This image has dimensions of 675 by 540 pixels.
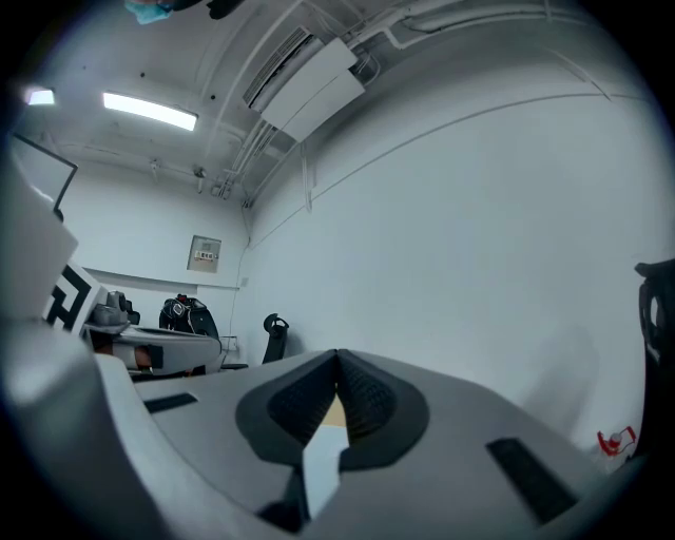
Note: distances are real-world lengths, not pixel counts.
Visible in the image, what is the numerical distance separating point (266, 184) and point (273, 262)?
52.20 inches

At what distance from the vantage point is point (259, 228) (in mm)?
2162

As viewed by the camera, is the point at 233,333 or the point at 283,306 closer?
the point at 283,306

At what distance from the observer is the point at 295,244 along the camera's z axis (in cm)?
144.9

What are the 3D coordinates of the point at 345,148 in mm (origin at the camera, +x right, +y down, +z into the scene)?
(53, -1085, 1226)

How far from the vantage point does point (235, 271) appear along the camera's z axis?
2.243m

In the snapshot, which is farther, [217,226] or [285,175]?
[217,226]

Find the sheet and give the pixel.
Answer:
(321, 465)

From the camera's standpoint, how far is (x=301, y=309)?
4.152ft

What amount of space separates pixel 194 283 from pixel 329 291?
208.9 cm

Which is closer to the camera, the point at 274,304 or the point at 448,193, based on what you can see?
the point at 448,193

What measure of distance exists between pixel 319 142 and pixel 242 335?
290.3 cm

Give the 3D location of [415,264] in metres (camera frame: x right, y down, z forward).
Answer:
(0.364, -0.024, 0.724)

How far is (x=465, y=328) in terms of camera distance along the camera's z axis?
1.751 feet

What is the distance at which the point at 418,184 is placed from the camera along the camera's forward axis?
2.466ft

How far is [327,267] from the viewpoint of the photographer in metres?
1.125

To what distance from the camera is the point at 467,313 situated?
54.0 cm

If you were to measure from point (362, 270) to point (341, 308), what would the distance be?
0.280 metres
